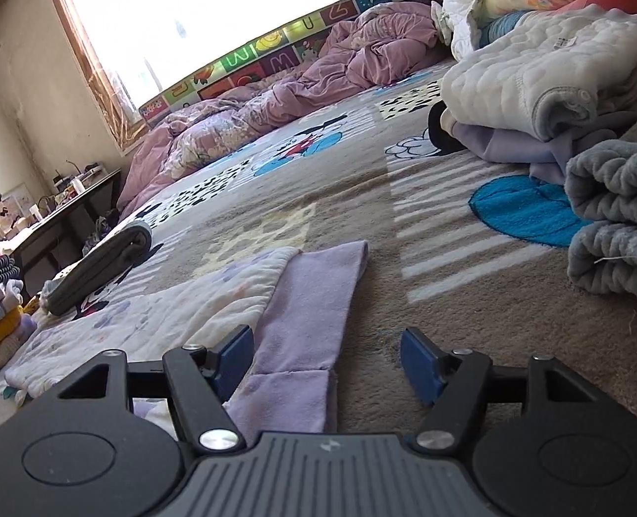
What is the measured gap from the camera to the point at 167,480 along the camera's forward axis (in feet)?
0.15

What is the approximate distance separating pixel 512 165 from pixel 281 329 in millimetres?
216

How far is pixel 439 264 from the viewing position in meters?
0.20

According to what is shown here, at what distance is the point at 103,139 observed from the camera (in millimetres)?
1759

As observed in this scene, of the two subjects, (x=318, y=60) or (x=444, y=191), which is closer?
(x=444, y=191)

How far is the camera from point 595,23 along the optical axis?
21.2cm

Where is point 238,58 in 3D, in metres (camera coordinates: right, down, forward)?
(-0.380, -0.927, 1.511)

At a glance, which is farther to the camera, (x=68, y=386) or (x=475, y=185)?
(x=475, y=185)

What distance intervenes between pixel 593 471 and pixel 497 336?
0.337 ft

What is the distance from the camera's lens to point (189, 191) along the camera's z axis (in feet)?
3.15

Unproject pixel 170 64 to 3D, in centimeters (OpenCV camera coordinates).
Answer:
(-76.4, -98.7, 159.0)

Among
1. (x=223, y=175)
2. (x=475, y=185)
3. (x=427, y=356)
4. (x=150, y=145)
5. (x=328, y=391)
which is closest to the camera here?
(x=427, y=356)

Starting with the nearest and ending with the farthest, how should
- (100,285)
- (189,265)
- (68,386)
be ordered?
(68,386) → (189,265) → (100,285)

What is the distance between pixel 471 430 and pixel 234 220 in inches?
16.53

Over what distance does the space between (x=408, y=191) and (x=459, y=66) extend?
0.408 ft

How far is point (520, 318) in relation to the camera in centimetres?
13.8

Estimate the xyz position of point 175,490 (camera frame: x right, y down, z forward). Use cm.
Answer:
(-2.1, 3.5, 4.4)

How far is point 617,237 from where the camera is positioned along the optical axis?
10.0 centimetres

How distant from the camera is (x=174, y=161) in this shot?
4.587 feet

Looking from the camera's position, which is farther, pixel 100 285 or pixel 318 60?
pixel 318 60

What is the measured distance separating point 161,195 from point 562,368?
4.209 ft

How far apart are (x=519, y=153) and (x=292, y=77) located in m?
1.34

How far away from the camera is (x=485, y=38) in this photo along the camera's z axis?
2.061 ft
